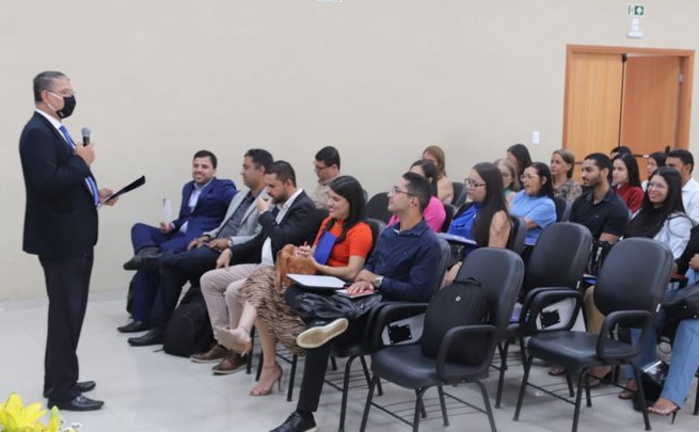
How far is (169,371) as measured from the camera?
4897 mm

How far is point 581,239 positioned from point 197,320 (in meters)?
2.29

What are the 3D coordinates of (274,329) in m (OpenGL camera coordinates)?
(-0.38, -0.57, -4.32)

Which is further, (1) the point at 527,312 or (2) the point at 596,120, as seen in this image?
(2) the point at 596,120

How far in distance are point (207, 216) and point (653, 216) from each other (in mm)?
2878

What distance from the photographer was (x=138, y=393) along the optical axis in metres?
4.51

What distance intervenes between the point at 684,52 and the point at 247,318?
661 centimetres

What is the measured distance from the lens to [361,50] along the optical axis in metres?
7.62

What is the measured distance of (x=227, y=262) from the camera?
515cm

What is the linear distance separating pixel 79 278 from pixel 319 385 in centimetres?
129

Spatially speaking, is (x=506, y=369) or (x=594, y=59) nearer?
(x=506, y=369)

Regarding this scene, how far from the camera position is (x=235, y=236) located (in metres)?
5.50

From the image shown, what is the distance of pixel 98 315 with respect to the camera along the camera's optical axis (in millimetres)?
6231

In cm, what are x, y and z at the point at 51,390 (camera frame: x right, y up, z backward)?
(-147, -86, -423)

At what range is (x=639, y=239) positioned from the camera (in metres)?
4.12

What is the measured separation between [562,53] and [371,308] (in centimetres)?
548

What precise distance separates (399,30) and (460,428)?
463cm

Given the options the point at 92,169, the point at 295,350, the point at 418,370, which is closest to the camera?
the point at 418,370

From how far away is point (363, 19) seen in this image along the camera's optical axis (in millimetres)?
7597

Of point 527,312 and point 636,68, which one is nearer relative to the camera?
point 527,312

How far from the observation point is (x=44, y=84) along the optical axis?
13.3 ft

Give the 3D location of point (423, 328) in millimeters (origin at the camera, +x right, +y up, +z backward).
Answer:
(331, -504, -3841)

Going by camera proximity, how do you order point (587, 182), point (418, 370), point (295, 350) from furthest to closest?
point (587, 182) → point (295, 350) → point (418, 370)
